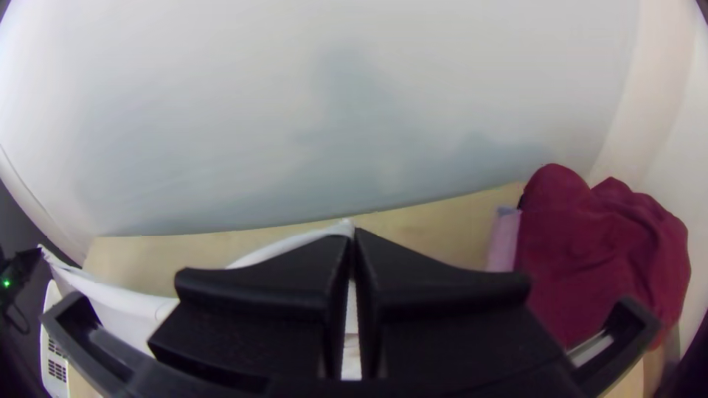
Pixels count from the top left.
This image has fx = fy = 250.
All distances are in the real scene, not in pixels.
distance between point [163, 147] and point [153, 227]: 26 centimeters.
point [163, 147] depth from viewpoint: 30 centimeters.
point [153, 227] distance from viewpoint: 42 centimeters.
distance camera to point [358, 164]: 37 centimeters.
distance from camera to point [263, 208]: 41 centimeters.
